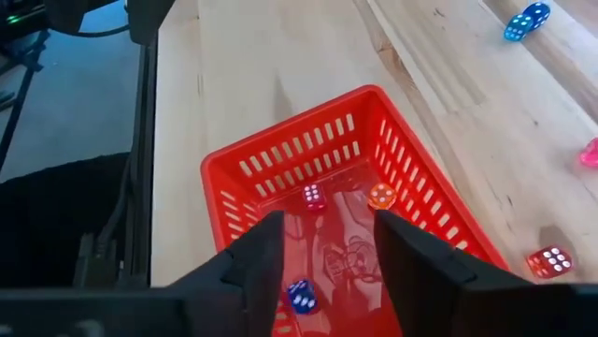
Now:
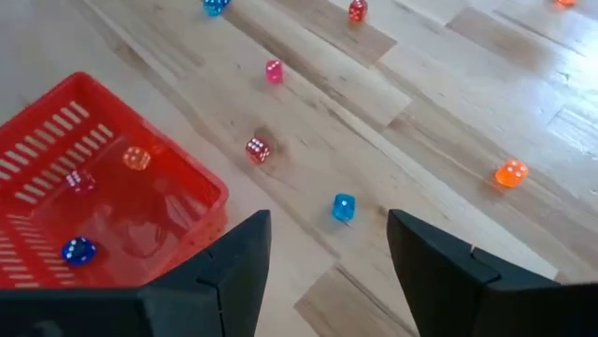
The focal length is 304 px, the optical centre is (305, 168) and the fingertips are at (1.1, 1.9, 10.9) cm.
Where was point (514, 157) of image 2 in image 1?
out of view
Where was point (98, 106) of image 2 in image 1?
[368, 125]
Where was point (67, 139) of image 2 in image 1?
[322, 148]
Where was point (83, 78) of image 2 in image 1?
[375, 94]
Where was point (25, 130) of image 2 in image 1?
[298, 131]
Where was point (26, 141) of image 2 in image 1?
[292, 141]
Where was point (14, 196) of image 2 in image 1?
[254, 186]
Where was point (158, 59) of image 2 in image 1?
[426, 77]
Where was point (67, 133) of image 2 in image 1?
[326, 142]
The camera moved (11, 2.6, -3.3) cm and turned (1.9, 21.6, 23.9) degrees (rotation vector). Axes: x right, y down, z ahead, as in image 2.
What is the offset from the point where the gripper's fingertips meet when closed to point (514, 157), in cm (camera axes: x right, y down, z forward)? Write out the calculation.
In image 1: out of view, so can't triangulate
Depth ≈ 22.1 cm
Right of the camera ≈ 15.4 cm
Down from the camera ≈ -0.8 cm
From the fingertips = (right, down, depth) − fingertips = (15.4, -0.8, 22.1) − (1.1, 1.9, 10.9) = (14.3, -2.7, 11.2) cm
Is that point where the fingertips would close? no
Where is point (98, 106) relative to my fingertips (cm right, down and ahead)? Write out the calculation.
In image 1: (368, 125)
Lens distortion: small
Corrected for the turn = (368, 125) rotated by (-1.9, -21.6, -23.9) degrees = (234, 137)
Parallax in x = 234 − 98 = 136 px
Pixels from centre = 234 − 305 = -71 px
Depth = (focal length × move right − pixels from centre × move ahead) / parallax = (304 × 11 − (-71) × (-3.3)) / 136 = (3344 − 234.3) / 136 = 3109.7 / 136 = 22.9 cm
Right of the camera ≈ -15.8 cm
Down from the camera ≈ -4.7 cm
From the fingertips = (right, down, depth) − fingertips = (-15.8, -4.7, 22.9) − (1.1, 1.9, 10.9) = (-16.9, -6.6, 12.0) cm
Is that point where the fingertips would close? no
